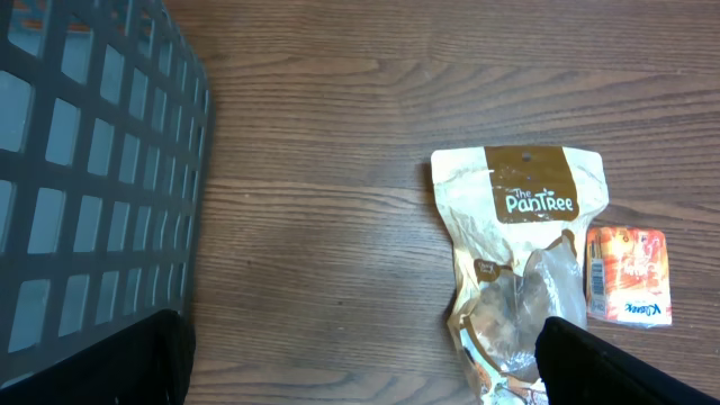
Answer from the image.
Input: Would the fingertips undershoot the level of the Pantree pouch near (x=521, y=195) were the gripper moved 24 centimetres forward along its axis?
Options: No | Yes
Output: No
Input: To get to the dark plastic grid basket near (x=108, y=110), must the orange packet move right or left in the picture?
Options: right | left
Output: left
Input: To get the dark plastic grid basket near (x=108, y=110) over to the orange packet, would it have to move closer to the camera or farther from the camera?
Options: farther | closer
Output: farther
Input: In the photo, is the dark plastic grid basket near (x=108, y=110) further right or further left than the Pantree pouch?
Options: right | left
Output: left
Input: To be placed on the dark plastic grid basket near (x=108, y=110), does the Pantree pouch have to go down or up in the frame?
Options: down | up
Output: up
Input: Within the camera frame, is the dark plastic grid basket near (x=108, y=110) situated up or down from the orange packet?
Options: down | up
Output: up
